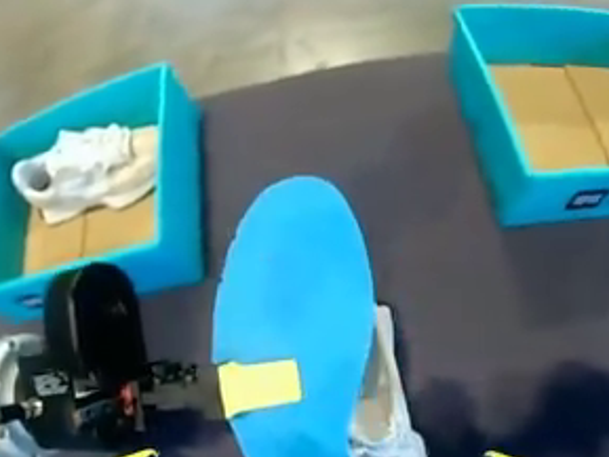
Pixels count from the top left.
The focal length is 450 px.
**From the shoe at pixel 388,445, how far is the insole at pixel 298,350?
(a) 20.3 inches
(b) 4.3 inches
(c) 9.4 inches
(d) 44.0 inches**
c

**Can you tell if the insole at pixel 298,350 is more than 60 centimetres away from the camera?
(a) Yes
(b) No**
b

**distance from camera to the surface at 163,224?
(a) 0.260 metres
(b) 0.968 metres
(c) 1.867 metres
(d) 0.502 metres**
d

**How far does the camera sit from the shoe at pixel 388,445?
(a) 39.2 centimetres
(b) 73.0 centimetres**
a

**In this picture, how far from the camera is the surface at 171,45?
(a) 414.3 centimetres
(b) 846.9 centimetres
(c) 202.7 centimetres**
c

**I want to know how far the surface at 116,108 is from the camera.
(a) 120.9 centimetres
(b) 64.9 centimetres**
b

